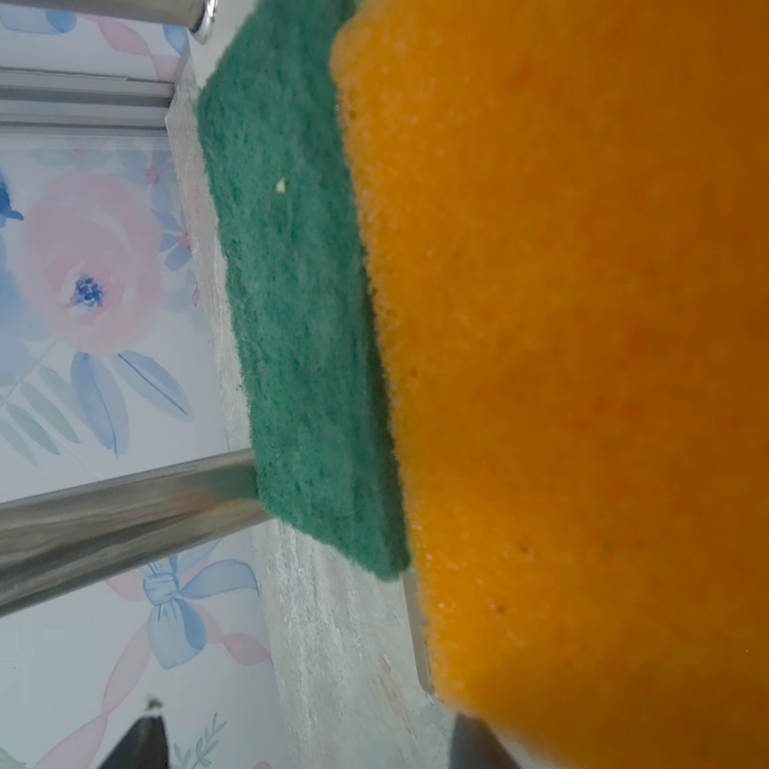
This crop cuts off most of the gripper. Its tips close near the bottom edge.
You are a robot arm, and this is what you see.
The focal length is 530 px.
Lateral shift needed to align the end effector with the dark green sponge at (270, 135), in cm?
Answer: Should be 0.6 cm left.
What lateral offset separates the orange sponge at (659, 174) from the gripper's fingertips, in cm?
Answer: I'd say 3.7 cm right.
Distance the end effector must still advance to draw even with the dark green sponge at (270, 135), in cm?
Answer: About 7.3 cm, forward only.
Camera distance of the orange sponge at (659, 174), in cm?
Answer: Looks like 5.4 cm.
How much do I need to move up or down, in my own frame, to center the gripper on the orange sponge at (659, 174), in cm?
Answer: You need 8.6 cm up.
